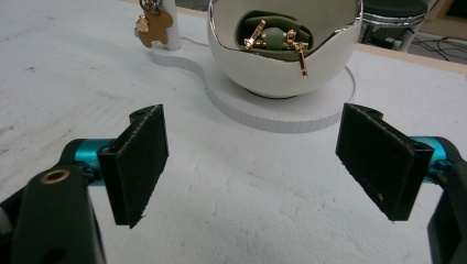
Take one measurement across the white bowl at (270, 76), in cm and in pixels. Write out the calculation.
Actual span: about 11.6 cm
Edges: (210, 48), (353, 48)
Span in pixels = 353 - 210 = 143 px
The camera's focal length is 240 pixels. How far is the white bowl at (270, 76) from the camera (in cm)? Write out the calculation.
Distance from the camera = focal length * actual span / span in pixels = 240 * 11.6 / 143 = 19.5 cm
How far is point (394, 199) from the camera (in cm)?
7.7
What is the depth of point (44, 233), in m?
0.049
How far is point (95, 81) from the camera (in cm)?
27.5
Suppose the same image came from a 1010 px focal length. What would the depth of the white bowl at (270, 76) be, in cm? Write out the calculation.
Distance from the camera = focal length * actual span / span in pixels = 1010 * 11.6 / 143 = 81.9 cm
